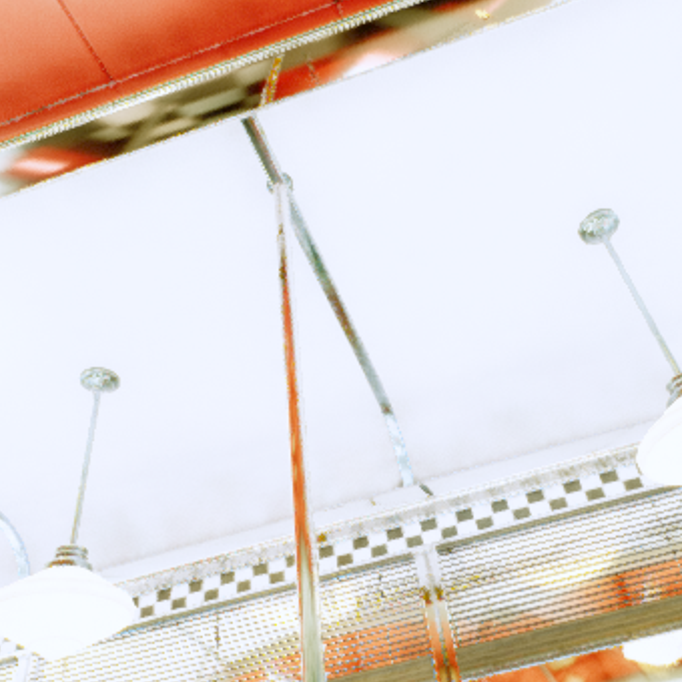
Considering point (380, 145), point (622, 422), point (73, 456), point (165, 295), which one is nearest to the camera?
point (380, 145)

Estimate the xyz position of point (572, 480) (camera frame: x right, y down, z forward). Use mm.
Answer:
(1047, 634, 2739)

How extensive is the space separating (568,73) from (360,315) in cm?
109

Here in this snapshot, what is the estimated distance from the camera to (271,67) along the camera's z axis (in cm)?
178

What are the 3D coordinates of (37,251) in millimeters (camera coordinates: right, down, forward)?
(-959, -264, 2230)

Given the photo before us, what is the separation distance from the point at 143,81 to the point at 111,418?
1498 mm

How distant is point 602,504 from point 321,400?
1310 millimetres

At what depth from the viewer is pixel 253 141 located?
1989mm

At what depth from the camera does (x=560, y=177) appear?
217 cm

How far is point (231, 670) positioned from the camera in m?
2.74

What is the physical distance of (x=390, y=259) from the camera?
2360 millimetres

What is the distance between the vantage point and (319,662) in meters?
1.06

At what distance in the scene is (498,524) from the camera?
2.72 m

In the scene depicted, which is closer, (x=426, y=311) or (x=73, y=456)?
(x=426, y=311)

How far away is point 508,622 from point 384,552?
652mm

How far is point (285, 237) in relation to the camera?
189 centimetres

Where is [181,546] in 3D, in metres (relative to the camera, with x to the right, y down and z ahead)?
(-0.76, 1.02, 3.11)

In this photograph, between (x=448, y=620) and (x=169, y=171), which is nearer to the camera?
(x=169, y=171)

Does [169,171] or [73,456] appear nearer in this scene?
[169,171]

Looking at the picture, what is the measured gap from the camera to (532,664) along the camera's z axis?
7.49 ft

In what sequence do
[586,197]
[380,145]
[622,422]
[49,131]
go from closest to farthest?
[49,131] → [380,145] → [586,197] → [622,422]

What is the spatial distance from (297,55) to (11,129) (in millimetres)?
802

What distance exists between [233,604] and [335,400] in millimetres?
1059
